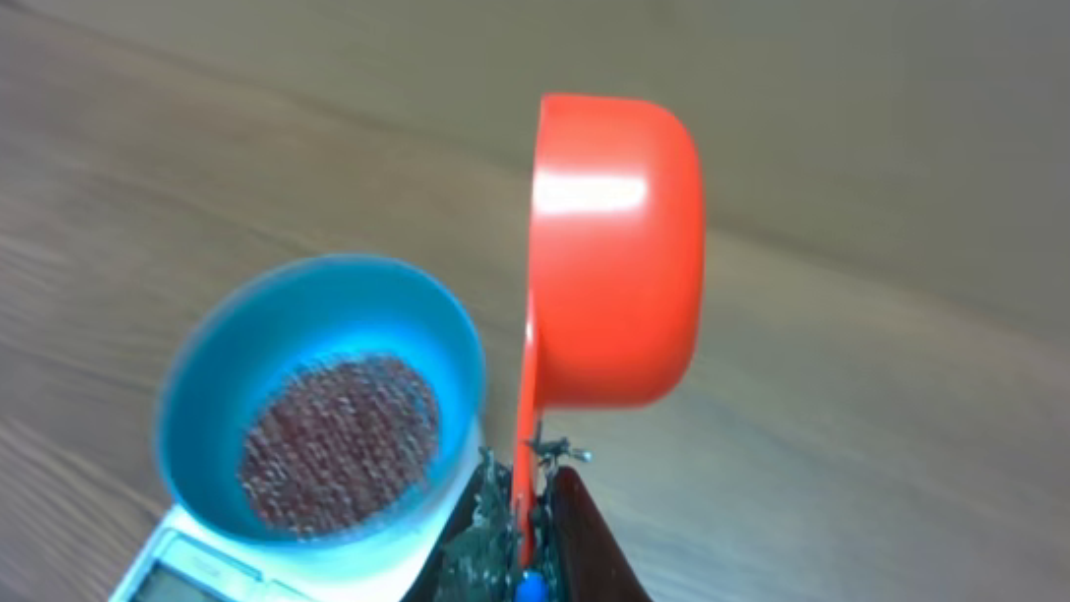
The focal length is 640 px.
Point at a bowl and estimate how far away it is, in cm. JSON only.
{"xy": [333, 307], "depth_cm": 40.2}
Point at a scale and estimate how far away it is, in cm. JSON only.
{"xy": [201, 577], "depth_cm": 35.4}
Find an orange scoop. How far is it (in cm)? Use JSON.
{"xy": [616, 180], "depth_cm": 9.8}
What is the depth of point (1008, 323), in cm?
46.7
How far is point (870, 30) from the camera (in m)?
0.367
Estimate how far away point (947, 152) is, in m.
0.401
